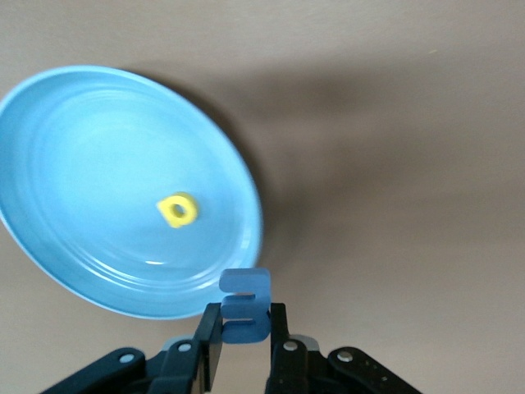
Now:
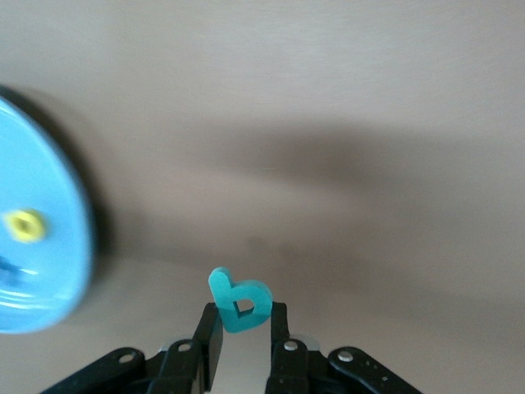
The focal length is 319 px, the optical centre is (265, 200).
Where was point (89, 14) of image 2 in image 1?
out of view
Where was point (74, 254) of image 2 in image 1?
[235, 222]
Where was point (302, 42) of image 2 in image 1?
out of view
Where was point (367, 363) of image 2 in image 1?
on the gripper
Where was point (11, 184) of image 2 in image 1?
[154, 172]
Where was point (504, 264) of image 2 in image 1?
out of view
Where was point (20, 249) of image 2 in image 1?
[176, 236]
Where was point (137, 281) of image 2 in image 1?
[300, 232]
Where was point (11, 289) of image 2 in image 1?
[177, 277]
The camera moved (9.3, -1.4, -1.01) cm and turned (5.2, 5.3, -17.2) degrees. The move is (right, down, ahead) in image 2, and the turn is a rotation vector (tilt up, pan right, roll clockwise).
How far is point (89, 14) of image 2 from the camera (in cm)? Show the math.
In image 1: out of view, so can't triangulate
Depth by eye ≈ 19.1 cm
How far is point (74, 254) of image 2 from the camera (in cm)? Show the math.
In image 1: (235, 222)
Lens distortion: small
Without the rotation = (235, 222) rotated by (-5.2, -5.3, 17.2) degrees = (195, 237)
Parallax in x = 195 - 74 = 121 px
Pixels from centre = 195 - 265 = -70 px
Depth = (focal length * move right - pixels from centre * move ahead) / parallax = (319 * 9.3 - (-70) * (-1.01)) / 121 = (2966.7 - 70.7) / 121 = 2896 / 121 = 23.9 cm
